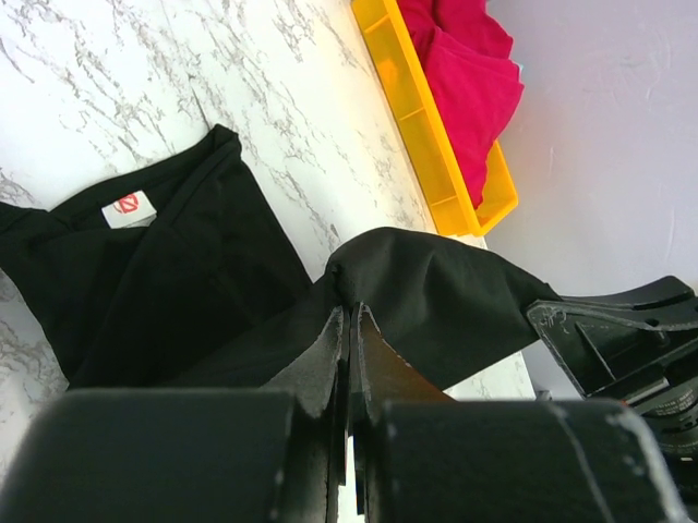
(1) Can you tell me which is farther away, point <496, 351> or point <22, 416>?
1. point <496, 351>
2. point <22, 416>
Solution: 1. point <496, 351>
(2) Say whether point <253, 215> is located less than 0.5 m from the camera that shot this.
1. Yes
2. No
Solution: 1. Yes
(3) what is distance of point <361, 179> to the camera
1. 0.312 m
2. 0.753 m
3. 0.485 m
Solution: 3. 0.485 m
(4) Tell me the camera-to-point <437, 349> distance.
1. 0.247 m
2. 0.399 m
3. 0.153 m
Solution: 1. 0.247 m
